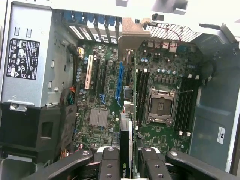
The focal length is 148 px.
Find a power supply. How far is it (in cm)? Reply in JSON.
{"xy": [28, 64], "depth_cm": 24.3}
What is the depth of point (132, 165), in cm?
12.2
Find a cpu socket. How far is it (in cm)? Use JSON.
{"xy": [161, 105], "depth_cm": 38.6}
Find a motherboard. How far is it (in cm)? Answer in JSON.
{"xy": [101, 94], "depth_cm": 38.0}
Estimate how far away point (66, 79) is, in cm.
34.5
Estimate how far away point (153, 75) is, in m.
0.386
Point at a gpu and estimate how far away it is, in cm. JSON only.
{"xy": [125, 142], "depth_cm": 12.2}
